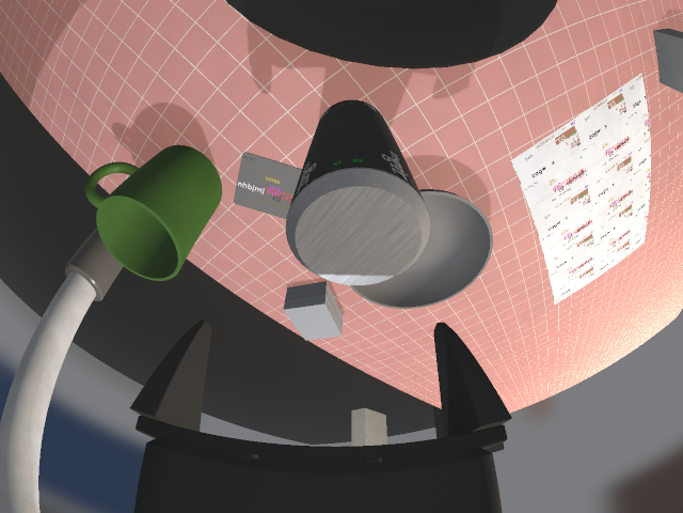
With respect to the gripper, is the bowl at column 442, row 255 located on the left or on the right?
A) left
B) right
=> B) right
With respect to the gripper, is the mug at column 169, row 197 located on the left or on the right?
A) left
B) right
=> A) left
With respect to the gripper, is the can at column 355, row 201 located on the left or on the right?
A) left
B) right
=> B) right
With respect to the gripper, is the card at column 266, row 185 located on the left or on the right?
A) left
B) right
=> A) left
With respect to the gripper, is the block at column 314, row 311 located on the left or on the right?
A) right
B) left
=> B) left
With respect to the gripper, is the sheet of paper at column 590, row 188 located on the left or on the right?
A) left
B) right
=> B) right
